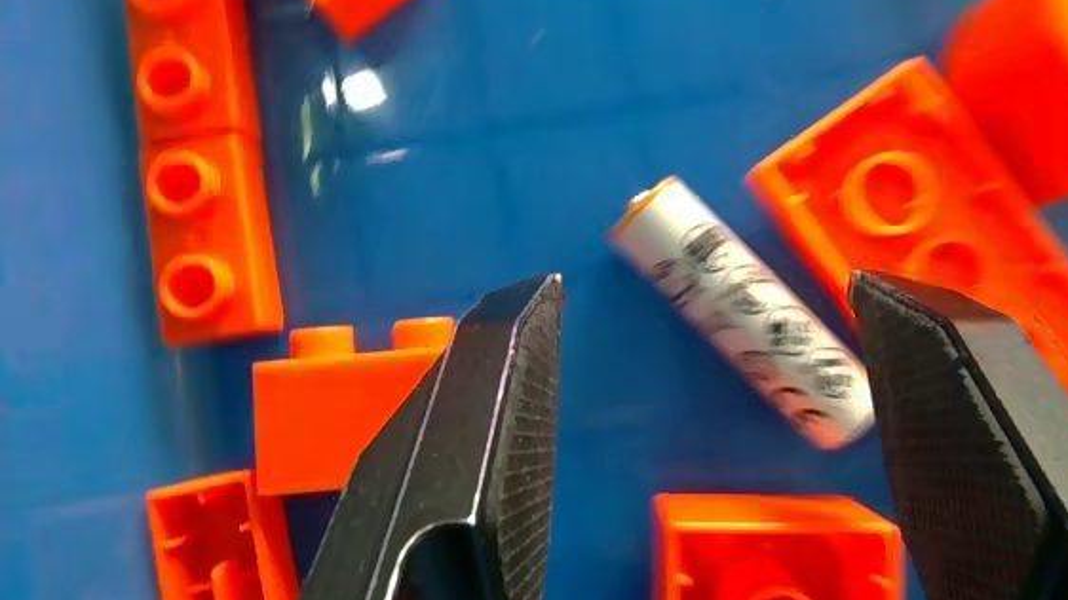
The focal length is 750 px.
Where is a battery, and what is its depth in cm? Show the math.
Location: (743, 314)
Edge pixels: (717, 347), (783, 281)
Apparent size = √((783 − 717)² + (347 − 281)²) = 93 px
True size ≈ 1.5 cm
Depth = focal length × true size / apparent size = 750 × 1.5 / 93 = 12.1 cm
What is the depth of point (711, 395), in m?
0.124
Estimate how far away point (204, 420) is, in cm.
12.5
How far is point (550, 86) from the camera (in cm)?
13.6
